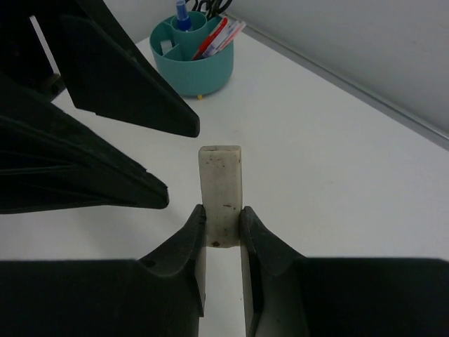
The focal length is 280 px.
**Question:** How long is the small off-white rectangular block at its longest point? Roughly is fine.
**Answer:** 5 cm

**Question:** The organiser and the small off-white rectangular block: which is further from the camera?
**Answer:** the organiser

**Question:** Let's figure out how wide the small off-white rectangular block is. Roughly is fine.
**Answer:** 2 cm

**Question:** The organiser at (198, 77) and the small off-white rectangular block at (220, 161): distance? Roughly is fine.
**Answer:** 38 cm

